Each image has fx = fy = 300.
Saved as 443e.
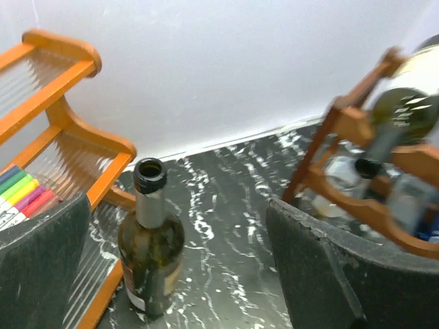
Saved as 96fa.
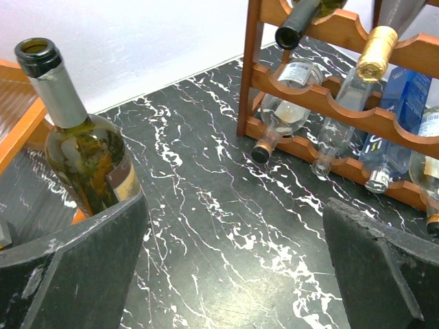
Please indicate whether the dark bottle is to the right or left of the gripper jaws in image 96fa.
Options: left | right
right
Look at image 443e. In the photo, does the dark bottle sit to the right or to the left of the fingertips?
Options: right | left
right
